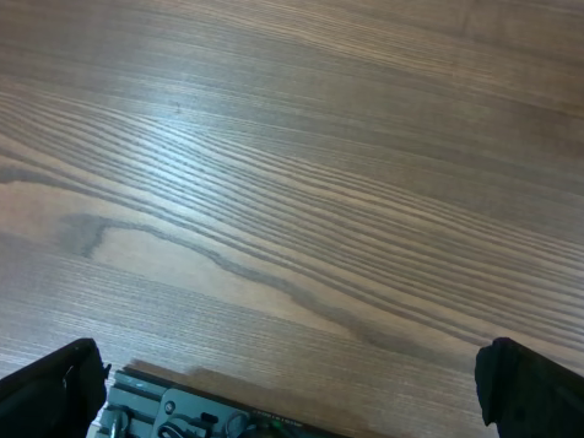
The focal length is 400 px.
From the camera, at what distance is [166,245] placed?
389 millimetres

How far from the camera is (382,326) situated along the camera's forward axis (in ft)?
1.200

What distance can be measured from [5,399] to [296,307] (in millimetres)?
315

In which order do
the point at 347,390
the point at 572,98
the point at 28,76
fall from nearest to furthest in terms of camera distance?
1. the point at 347,390
2. the point at 572,98
3. the point at 28,76

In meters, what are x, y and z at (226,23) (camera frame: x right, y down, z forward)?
(-0.069, -0.206, 0.420)

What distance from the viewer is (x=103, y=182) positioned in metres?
0.402

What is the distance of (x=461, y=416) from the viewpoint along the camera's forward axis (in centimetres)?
35.0

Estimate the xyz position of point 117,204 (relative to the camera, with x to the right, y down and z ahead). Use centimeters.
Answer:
(-17.4, -1.5, 39.8)

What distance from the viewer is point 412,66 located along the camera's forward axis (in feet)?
1.315

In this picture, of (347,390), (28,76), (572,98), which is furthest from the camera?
(28,76)

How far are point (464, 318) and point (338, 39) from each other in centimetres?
30.2

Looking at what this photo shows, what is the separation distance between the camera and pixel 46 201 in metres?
0.403

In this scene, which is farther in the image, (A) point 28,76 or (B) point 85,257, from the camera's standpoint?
(A) point 28,76

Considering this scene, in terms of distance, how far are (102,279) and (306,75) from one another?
11.24 inches

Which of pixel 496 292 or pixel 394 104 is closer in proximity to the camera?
pixel 496 292

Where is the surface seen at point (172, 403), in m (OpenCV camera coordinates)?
(-0.103, 0.159, 0.343)

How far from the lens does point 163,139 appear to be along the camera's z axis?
40.5 centimetres

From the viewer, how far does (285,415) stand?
0.360m

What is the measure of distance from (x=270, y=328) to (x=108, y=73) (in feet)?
1.023

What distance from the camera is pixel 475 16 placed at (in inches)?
15.96

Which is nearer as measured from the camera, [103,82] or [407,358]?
[407,358]

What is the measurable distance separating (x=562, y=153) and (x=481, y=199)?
0.303ft

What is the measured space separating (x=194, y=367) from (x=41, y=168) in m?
0.255
